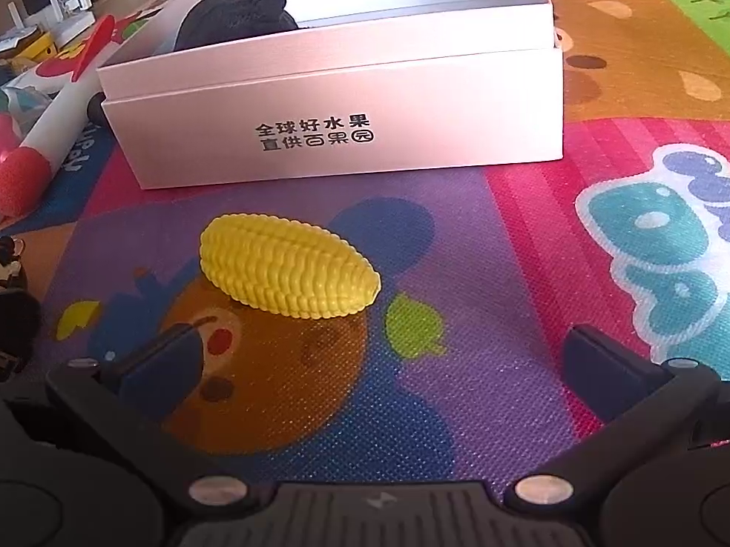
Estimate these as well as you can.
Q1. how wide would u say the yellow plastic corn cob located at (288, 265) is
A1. 3.1 cm.

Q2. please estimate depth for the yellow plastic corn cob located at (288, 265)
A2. 16.7 cm.

